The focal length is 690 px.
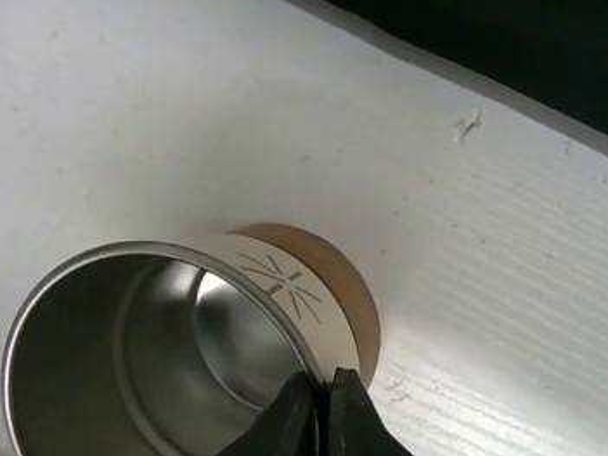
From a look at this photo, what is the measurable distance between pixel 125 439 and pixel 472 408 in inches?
4.20

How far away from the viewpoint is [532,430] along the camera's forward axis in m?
0.209

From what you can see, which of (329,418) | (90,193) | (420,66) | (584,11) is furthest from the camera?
(90,193)

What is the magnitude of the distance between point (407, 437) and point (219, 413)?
63 millimetres

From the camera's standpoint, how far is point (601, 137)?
0.636 ft

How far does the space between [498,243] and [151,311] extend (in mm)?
104

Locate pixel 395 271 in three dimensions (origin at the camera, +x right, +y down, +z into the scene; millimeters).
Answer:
(29, 14, 215)

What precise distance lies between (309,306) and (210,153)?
3.66 inches

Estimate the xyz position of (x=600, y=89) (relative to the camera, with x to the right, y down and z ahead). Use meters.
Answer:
(0.082, -0.038, 0.187)

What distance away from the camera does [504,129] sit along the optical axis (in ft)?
0.664

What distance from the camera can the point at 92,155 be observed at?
0.779 feet

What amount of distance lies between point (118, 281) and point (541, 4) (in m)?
0.135

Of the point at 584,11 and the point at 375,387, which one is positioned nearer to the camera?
the point at 584,11

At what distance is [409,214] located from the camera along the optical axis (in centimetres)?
21.2

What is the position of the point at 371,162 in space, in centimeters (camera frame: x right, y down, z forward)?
(2.1, -2.0, 21.4)

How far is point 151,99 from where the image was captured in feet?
0.757

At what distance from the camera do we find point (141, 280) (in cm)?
18.7

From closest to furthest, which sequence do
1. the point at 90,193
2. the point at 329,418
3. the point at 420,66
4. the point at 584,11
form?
the point at 329,418, the point at 584,11, the point at 420,66, the point at 90,193

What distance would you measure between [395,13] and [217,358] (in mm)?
116

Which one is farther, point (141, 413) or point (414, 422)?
point (414, 422)

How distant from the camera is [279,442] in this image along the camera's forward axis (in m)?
0.098

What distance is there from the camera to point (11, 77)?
0.793 ft

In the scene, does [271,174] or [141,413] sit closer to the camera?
[141,413]
